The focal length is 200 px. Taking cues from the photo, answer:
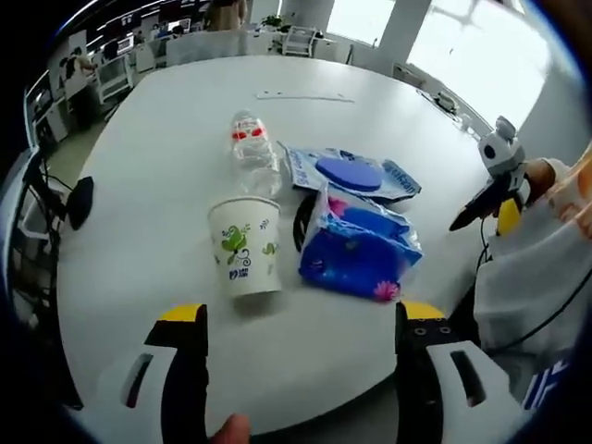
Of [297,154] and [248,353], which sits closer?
[248,353]

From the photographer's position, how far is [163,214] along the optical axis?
0.206 metres

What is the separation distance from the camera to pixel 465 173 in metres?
0.470

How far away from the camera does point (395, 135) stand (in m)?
0.439

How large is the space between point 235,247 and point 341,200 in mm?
129

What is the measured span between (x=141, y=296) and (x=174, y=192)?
0.470 feet

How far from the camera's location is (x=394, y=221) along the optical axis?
0.230 meters

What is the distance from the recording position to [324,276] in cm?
19.2

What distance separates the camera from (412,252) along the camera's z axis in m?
0.195

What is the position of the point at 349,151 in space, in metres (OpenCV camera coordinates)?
(0.089, -0.129, 0.344)

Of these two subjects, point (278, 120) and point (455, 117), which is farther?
point (455, 117)

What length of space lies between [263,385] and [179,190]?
0.843ft

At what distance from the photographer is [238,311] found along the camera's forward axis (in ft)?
0.563

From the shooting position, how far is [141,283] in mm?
156

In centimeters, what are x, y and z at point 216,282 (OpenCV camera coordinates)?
(-8.8, 6.5, 18.2)

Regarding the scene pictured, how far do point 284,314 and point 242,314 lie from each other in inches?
1.65

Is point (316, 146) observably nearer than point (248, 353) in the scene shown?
No
